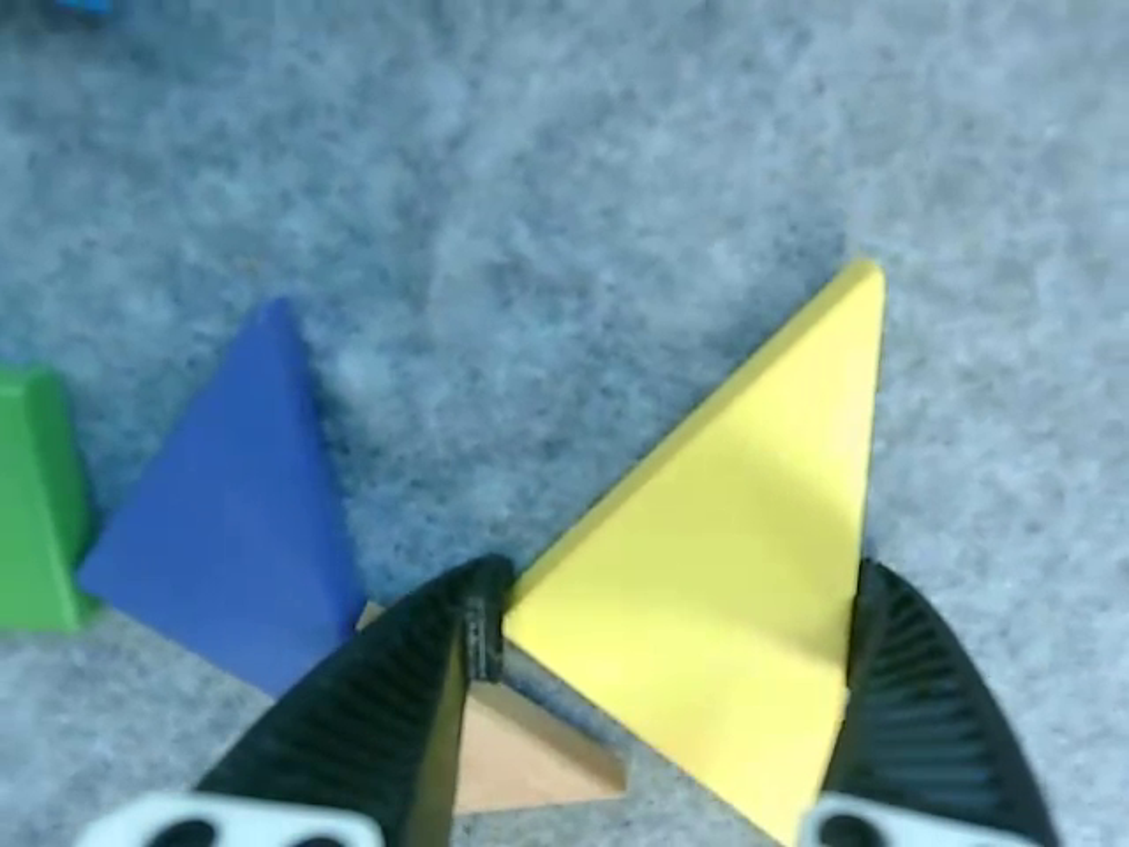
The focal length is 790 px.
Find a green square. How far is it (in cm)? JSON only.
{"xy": [36, 510], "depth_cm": 10.3}
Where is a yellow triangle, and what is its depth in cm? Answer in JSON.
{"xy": [722, 620], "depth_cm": 10.9}
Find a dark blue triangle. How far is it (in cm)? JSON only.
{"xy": [230, 510], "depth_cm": 10.1}
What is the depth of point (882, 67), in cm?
8.9
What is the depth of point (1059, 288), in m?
0.098
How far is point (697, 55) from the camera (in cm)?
8.9
